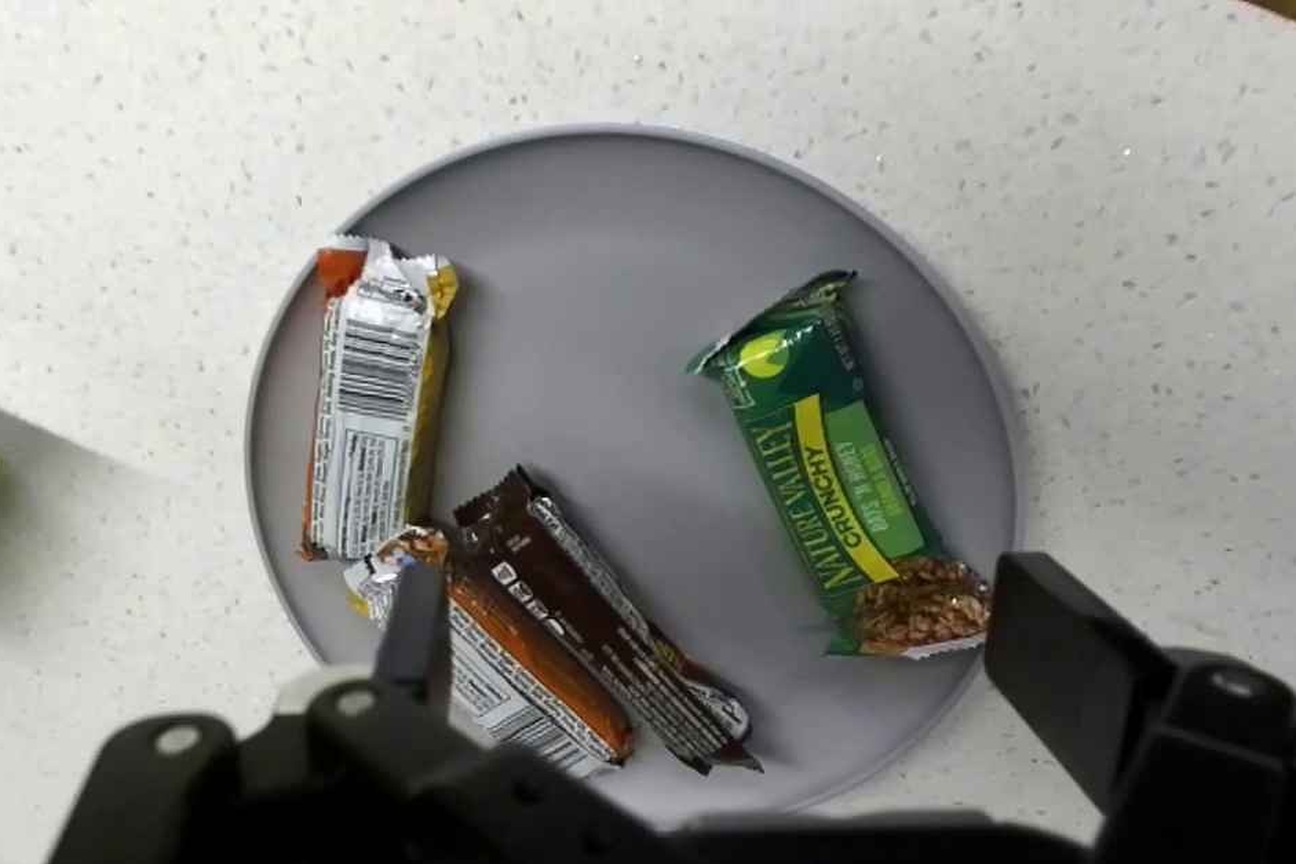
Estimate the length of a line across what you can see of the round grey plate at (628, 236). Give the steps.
Physical size ≈ 24.9 cm
Opposite edges: (532, 132), (901, 751)
Size in the image = √((901 − 532)² + (751 − 132)²) = 721 px
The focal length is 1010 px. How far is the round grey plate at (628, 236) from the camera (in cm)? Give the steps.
Distance from the camera = focal length × physical size ÷ size in the image = 1010 × 24.9 ÷ 721 = 34.9 cm
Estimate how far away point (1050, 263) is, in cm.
29.2
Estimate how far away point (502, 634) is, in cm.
35.7
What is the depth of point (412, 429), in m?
0.333
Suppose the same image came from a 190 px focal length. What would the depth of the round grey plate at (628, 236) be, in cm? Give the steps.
Distance from the camera = focal length × physical size ÷ size in the image = 190 × 24.9 ÷ 721 = 6.6 cm
